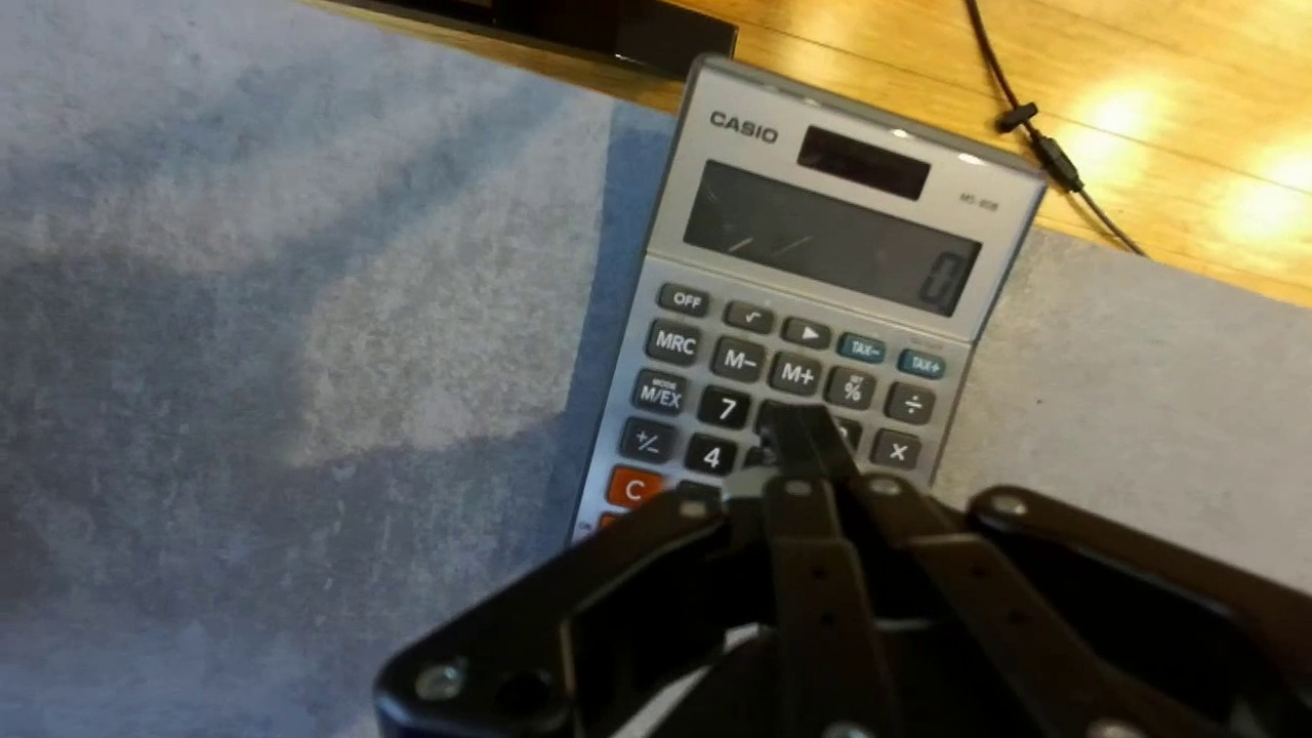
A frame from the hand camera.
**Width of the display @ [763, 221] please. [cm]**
2.2 cm

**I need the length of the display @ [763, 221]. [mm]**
82 mm

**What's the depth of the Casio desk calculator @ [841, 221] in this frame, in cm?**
20.7 cm

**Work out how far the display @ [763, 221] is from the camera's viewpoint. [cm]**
20.5 cm

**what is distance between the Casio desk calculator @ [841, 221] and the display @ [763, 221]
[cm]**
2.2 cm

